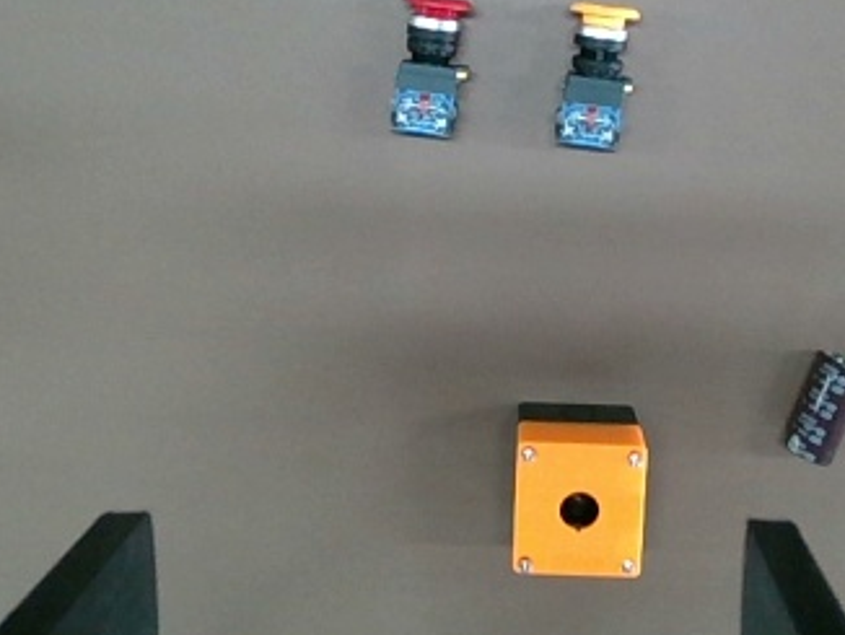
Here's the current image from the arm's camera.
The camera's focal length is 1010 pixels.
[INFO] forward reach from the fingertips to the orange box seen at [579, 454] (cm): 37.5
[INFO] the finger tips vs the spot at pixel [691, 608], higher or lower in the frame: higher
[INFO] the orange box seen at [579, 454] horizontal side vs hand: right
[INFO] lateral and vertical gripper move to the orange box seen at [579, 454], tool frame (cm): right by 4.4, then down by 13.6
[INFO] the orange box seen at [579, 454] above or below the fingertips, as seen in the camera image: above
